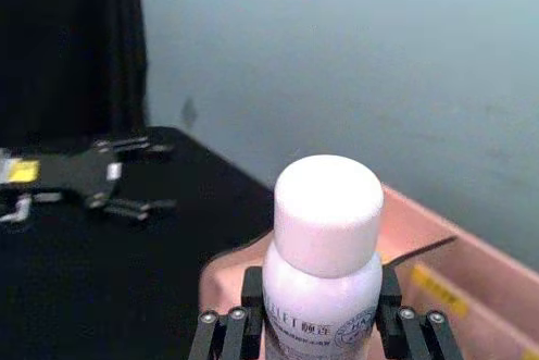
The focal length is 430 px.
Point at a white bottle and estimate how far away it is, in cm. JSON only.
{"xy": [322, 267], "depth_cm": 12.5}
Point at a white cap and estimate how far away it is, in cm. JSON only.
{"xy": [329, 198], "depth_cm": 12.2}
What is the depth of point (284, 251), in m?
0.131
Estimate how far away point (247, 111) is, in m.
0.724
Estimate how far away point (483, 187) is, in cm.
42.5
